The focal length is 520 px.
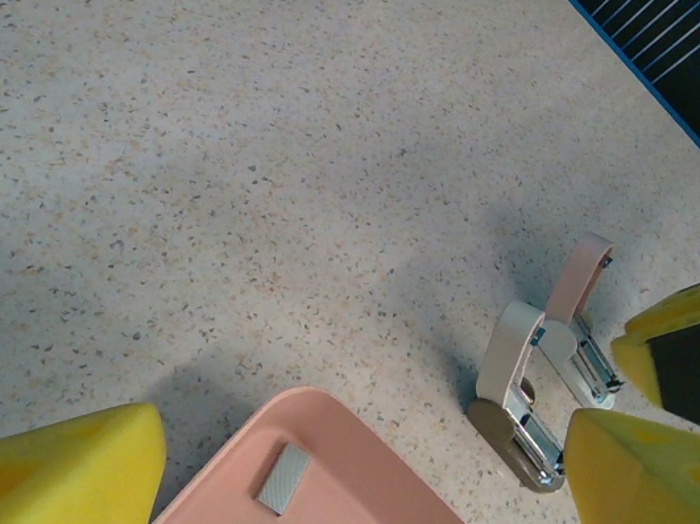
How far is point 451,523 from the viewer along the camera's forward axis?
197 mm

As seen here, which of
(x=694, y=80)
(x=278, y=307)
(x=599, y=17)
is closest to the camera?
(x=278, y=307)

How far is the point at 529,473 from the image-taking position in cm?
26.0

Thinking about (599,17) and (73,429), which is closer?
(73,429)

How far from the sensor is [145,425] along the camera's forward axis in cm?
8.7

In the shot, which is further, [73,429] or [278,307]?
[278,307]

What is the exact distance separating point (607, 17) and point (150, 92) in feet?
1.89

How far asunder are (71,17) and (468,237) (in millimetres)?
261

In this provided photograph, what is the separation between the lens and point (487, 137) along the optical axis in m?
0.39

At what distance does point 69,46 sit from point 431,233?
225mm

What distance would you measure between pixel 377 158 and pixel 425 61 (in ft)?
0.41

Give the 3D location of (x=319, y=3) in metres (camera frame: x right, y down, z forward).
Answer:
(-0.022, -0.192, 0.372)

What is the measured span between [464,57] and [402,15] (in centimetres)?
6.3

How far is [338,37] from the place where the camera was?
36.4 centimetres

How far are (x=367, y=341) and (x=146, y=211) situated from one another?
0.409ft

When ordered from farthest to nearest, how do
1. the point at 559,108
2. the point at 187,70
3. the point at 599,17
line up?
1. the point at 599,17
2. the point at 559,108
3. the point at 187,70

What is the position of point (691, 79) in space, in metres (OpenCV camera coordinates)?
(0.395, -0.211, 0.576)

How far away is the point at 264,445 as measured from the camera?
0.22m

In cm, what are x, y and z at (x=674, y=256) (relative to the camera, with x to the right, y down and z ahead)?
(27.9, -0.5, 43.4)

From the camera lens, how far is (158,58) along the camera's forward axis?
285 millimetres

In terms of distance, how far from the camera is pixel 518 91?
0.44m

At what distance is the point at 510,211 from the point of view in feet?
1.19
